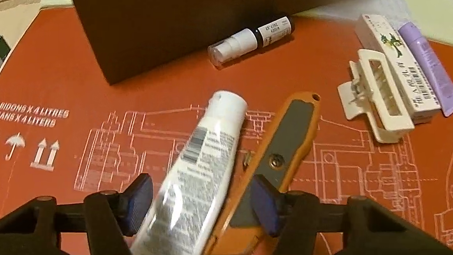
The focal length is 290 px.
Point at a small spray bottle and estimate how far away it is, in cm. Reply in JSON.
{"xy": [248, 39], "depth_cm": 25.0}
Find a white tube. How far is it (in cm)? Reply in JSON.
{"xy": [205, 146], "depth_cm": 19.1}
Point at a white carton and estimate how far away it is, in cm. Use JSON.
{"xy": [400, 64], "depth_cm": 22.6}
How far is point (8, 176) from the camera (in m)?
0.198
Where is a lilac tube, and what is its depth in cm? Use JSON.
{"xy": [431, 68], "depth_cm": 23.5}
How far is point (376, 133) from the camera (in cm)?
20.5
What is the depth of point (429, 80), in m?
0.238
